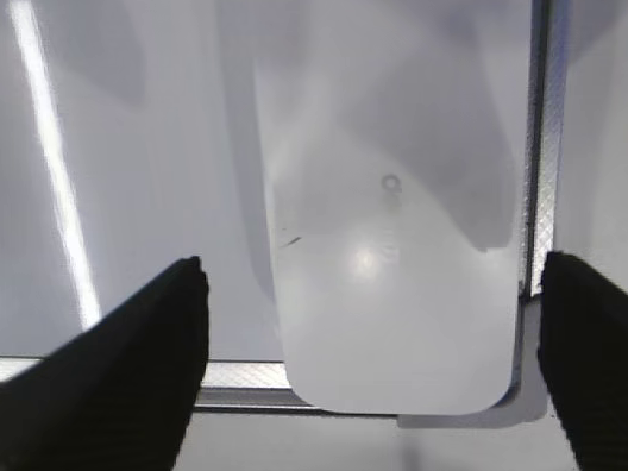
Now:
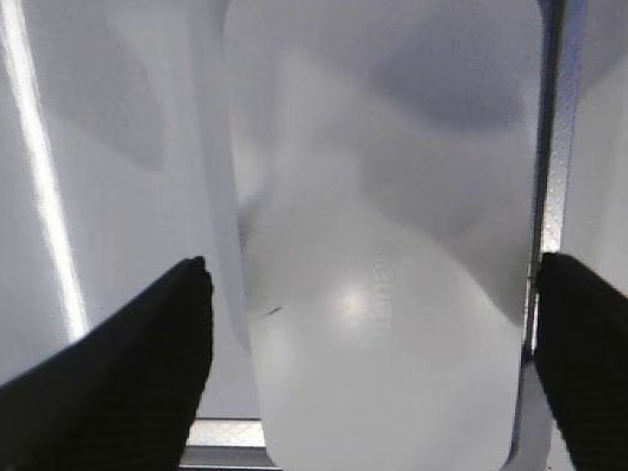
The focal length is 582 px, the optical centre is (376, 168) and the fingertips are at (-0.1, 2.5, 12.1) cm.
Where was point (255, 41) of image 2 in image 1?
out of view
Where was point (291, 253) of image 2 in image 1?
[309, 186]
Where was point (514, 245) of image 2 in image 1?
[507, 199]
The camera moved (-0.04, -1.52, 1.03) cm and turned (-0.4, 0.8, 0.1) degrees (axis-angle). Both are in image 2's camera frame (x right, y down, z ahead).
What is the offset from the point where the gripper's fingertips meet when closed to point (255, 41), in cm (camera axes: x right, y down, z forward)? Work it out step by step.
Same point in image 1: out of view, so can't triangulate
Depth ~ 11.8 cm
Right of the camera = (x - centre x) * depth / focal length = (255 - 376) * 11.8 / 582 = -2.5 cm
Down from the camera = (y - centre y) * depth / focal length = (41 - 168) * 11.8 / 582 = -2.6 cm
From the fingertips = (right, down, depth) - fingertips = (-2.5, -2.6, 11.8) - (-0.1, 2.5, 12.1) = (-2.4, -5.1, -0.3) cm
Between the fingers? no
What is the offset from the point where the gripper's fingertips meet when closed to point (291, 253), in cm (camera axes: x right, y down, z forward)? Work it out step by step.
Same point in image 1: (309, 186)
Lens distortion: small
With the camera's turn undone = (309, 186) rotated by (0.4, -0.8, -0.1) degrees = (301, 182)
Shift in y = 182 - 253 = -71 px
Pixels from centre = 182 - 168 = 14 px
Depth = (focal length * move down - pixels from centre * move ahead) / shift = (582 * (-1.52) - 14 * 1.03) / (-71) = (-884.64 - 14.42) / (-71) = -899.06 / (-71) = 12.7 cm
Right of the camera = (x - centre x) * depth / focal length = (291 - 376) * 12.7 / 582 = -1.9 cm
Down from the camera = (y - centre y) * depth / focal length = (253 - 168) * 12.7 / 582 = 1.9 cm
From the fingertips = (right, down, depth) - fingertips = (-1.9, 1.9, 12.7) - (-0.1, 2.5, 12.1) = (-1.8, -0.6, 0.6) cm
Between the fingers? maybe
